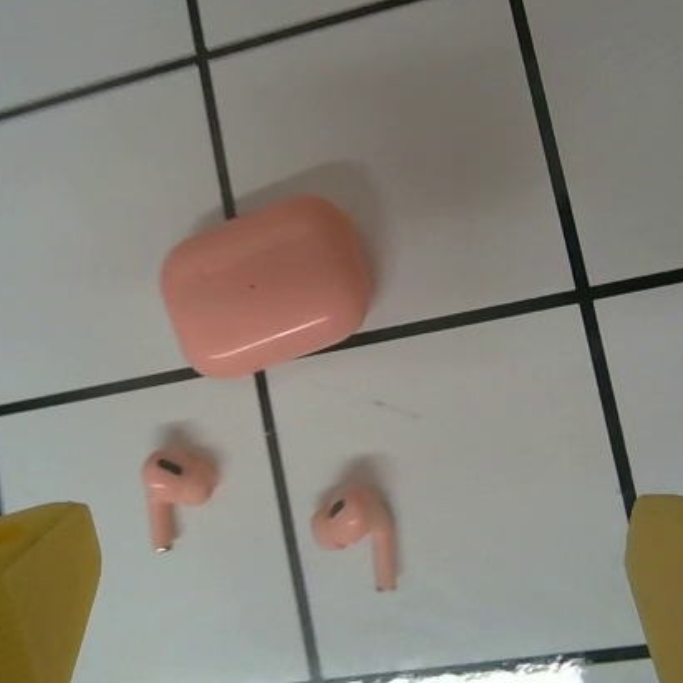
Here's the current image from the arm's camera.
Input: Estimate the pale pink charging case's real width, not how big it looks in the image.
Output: 0.058 m
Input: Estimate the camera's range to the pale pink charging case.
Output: 0.183 m
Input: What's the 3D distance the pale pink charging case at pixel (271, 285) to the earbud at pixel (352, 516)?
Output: 0.069 m
